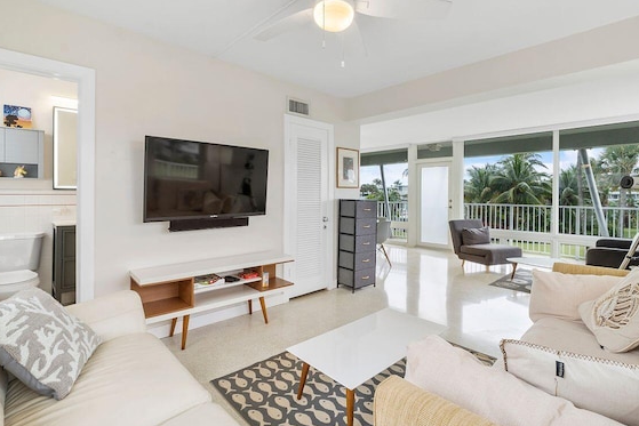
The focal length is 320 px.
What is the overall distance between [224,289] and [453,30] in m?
2.89

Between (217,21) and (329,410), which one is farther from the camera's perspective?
(217,21)

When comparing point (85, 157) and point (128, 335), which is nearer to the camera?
point (128, 335)

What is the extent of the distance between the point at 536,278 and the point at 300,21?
2264 millimetres

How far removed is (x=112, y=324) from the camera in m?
1.77

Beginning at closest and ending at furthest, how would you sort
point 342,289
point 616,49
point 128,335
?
point 128,335
point 616,49
point 342,289

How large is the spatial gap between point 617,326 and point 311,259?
2.82 metres

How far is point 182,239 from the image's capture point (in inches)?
111

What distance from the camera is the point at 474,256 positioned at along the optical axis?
4.69 meters

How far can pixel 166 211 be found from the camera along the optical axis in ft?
8.44

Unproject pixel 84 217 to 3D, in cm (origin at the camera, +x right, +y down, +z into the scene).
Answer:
(-169, 3, 239)

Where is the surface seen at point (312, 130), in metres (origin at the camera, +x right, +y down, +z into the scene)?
(-0.07, -0.99, 3.78)

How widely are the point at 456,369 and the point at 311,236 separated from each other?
3.05 meters

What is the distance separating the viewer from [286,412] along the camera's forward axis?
70.2 inches

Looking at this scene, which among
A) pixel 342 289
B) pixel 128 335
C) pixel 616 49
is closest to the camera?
pixel 128 335

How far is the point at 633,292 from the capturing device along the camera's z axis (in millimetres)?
1538

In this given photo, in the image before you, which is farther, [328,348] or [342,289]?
[342,289]

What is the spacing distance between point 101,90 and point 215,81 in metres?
0.91

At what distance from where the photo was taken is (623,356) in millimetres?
1419

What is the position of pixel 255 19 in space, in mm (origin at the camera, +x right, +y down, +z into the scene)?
(-457, -1396, 2284)

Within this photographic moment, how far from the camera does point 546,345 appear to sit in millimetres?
1582

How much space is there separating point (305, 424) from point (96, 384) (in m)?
0.99

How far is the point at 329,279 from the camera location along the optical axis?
407 cm
